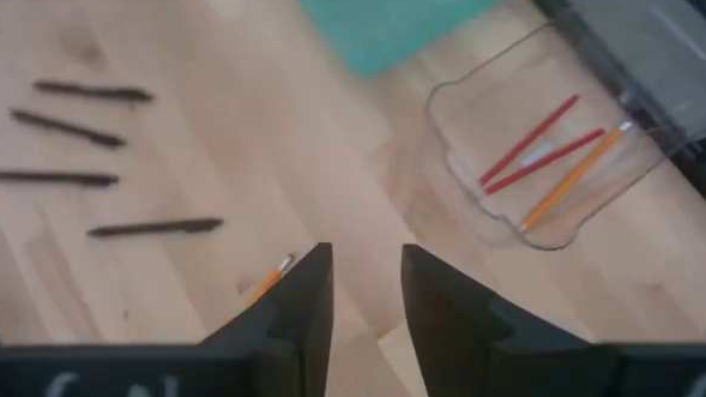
In the camera image, with column numbers increasing rightward, does the red pencil at pixel <572, 101> have a larger or smaller column number than the gripper?
=> Larger
If the picture were flipped upside down, would the red pencil at pixel <572, 101> be above the orange pencil at pixel <574, 175>?
=> No
